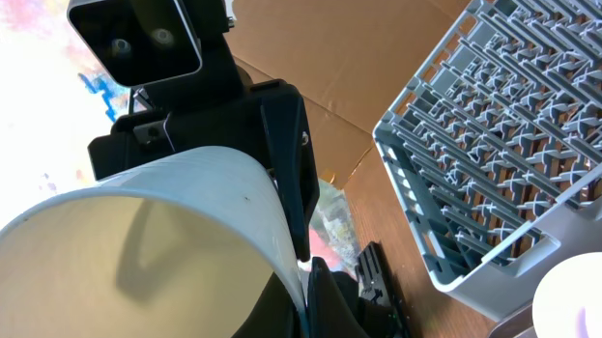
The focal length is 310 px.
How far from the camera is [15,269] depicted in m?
0.084

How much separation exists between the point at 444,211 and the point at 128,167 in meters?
0.422

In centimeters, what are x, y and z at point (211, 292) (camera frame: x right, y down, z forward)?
(-3.8, 5.2, 13.1)

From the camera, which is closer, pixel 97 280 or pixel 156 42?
pixel 97 280

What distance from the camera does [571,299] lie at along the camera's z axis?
0.321m

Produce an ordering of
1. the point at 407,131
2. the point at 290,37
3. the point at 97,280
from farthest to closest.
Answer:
the point at 290,37, the point at 407,131, the point at 97,280

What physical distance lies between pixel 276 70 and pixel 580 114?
2.307ft

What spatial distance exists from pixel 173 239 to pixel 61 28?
103.6 centimetres

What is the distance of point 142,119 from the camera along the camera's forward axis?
170mm

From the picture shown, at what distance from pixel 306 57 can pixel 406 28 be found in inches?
10.91

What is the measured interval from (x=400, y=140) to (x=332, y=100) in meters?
0.259

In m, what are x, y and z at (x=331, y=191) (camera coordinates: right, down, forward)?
(0.107, 0.079, 1.095)

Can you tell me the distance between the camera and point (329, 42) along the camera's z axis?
869 mm

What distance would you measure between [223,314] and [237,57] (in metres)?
0.882

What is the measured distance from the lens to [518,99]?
0.521 meters

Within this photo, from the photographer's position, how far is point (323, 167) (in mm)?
1054

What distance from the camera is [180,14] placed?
129 mm

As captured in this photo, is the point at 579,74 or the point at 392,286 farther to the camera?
the point at 392,286

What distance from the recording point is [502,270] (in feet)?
1.135

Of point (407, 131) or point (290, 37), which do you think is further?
point (290, 37)

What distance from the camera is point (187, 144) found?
0.533 ft

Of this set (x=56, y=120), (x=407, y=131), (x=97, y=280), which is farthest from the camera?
(x=56, y=120)

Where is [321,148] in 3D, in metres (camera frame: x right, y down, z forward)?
(0.066, -0.068, 1.022)
